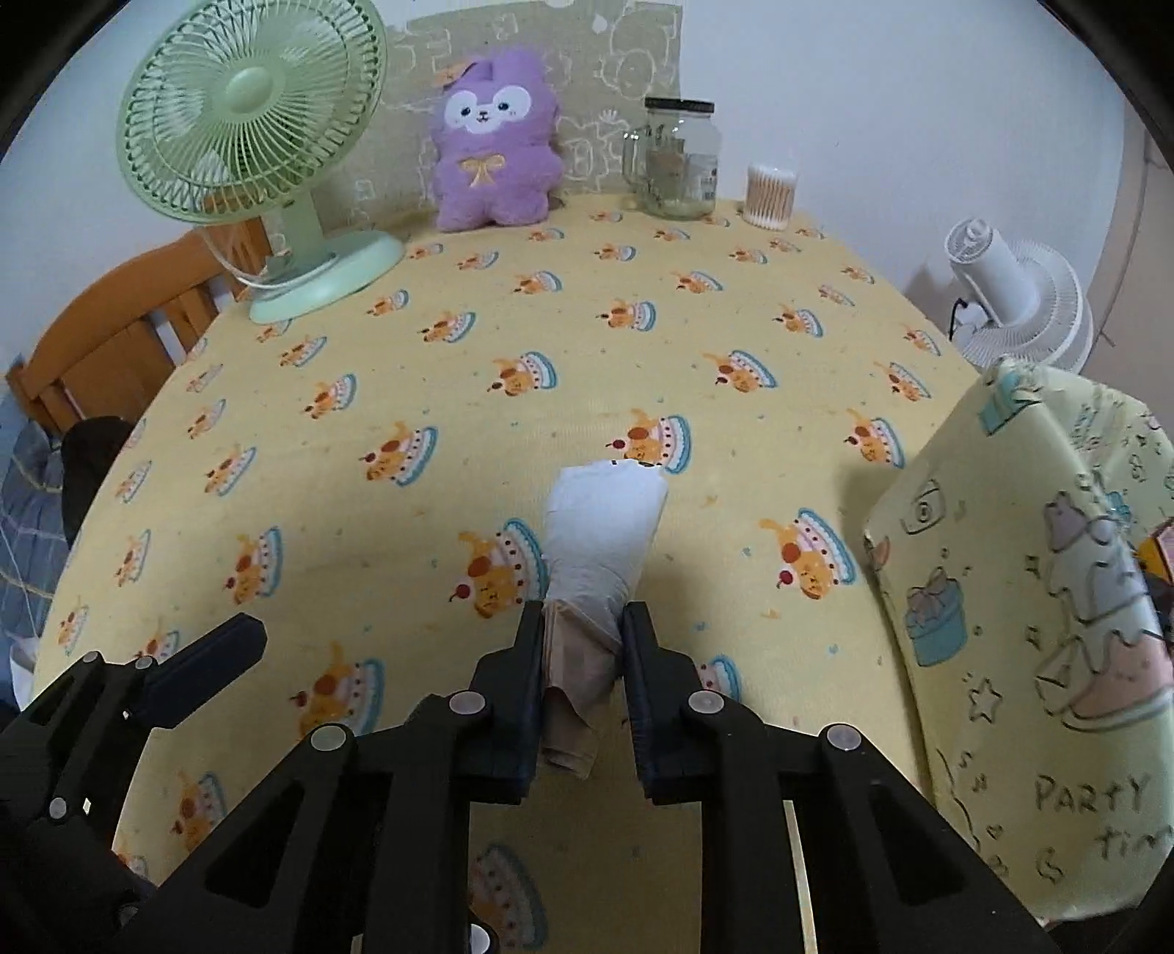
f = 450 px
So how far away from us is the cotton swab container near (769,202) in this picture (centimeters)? 38.6 centimeters
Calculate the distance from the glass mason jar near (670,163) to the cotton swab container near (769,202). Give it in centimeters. 12.1 centimeters
